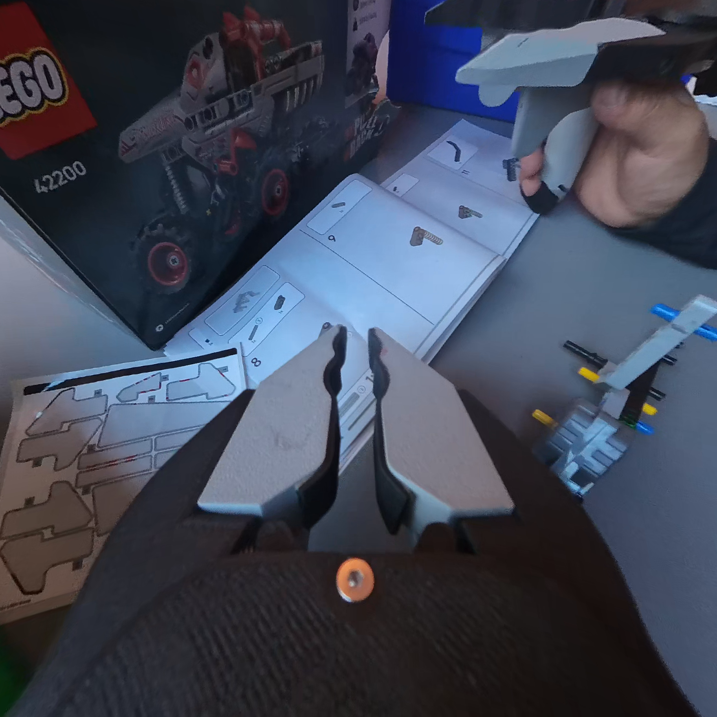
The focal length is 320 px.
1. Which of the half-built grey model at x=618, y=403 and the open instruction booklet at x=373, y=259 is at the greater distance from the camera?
The open instruction booklet
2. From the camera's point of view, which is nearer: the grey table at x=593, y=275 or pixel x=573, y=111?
Pixel x=573, y=111
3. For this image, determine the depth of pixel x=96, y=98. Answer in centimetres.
Roughly 10.8 cm
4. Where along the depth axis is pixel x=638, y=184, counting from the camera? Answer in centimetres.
Roughly 21.9 cm
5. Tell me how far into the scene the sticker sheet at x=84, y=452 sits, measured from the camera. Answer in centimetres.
Roughly 15.9 cm
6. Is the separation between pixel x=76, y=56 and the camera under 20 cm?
Yes
